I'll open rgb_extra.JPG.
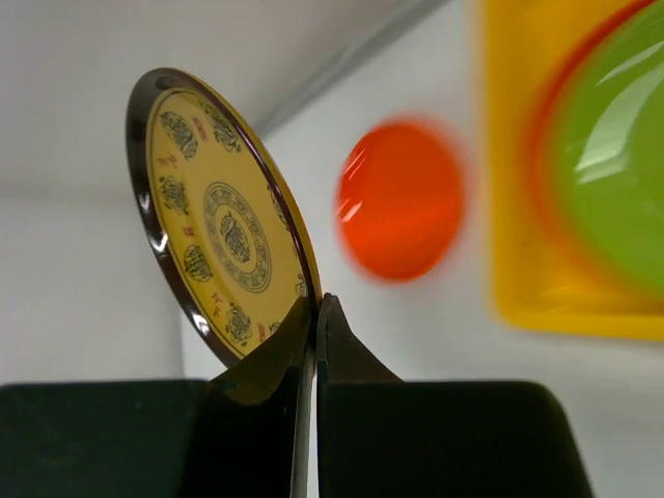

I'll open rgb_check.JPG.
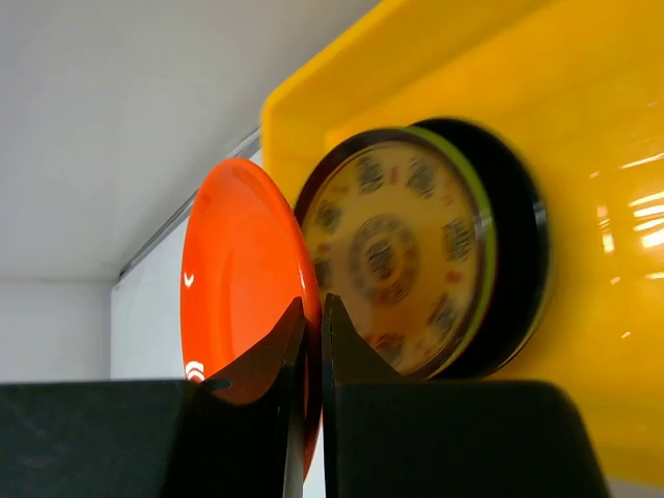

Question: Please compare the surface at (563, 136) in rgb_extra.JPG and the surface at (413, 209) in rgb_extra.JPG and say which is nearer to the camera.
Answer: surface at (563, 136) in rgb_extra.JPG

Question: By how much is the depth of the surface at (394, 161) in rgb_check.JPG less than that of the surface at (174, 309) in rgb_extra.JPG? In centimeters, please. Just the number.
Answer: 61.7

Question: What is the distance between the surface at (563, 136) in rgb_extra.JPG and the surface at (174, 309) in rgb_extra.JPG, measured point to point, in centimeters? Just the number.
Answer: 78.3

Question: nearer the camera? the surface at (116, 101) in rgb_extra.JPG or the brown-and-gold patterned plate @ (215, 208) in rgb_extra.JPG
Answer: brown-and-gold patterned plate @ (215, 208) in rgb_extra.JPG

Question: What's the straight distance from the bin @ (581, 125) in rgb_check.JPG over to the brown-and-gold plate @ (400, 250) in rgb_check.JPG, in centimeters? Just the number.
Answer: 11.2

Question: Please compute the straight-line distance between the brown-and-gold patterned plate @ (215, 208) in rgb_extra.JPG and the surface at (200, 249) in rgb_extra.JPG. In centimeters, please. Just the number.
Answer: 3.6

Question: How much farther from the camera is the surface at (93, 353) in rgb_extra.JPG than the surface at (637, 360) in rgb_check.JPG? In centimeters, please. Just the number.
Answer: 56.0

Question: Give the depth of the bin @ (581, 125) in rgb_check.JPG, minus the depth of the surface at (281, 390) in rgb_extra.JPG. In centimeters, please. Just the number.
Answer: 13.9

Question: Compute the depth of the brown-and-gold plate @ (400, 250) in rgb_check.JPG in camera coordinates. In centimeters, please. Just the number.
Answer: 22.8

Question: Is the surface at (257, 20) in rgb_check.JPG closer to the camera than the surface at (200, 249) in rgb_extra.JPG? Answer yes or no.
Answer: No.

